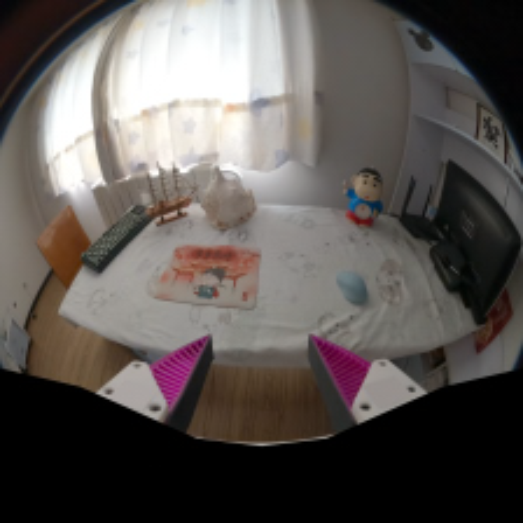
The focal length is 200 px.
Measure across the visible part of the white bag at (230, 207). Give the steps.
Real size: about 18.7 cm
Edges: (210, 182), (244, 224)
Size in pixels = sqrt((244 - 210)^2 + (224 - 182)^2) = 54 px
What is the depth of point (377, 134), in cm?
70.0
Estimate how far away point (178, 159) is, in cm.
78.8
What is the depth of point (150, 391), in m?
0.07
